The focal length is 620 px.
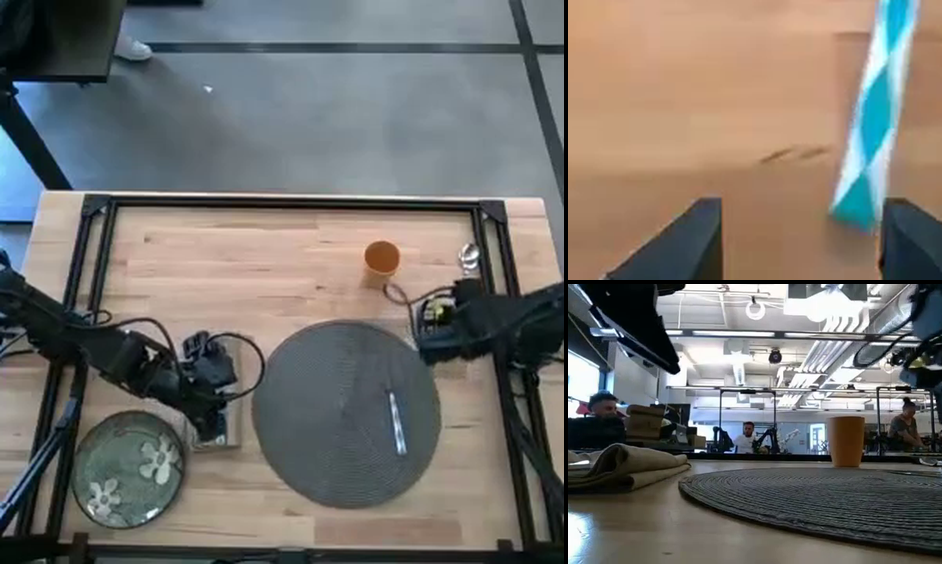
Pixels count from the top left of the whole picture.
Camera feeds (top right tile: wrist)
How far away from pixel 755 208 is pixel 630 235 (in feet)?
0.13

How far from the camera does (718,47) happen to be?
205mm

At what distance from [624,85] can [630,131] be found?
0.050 ft

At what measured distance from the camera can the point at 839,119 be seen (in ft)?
0.67

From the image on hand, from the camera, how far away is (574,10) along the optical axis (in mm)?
203

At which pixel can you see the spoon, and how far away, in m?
(887, 47), 0.206 m

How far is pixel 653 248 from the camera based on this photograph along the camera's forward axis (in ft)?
0.27

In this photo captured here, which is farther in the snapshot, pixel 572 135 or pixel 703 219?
pixel 572 135

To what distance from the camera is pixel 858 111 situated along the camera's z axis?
201mm

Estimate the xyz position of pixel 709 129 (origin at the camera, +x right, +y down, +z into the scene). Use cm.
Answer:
(-1.5, -0.3, 20.0)

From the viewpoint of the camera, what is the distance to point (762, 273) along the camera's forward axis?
19.4cm

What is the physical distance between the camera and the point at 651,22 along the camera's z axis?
205mm

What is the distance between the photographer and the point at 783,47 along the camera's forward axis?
207 mm

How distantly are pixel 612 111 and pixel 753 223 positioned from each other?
57 mm

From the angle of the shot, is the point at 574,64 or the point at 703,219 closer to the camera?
the point at 703,219

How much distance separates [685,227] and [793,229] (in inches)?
4.33

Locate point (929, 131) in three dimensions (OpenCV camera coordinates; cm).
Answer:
(5.8, -0.3, 20.7)
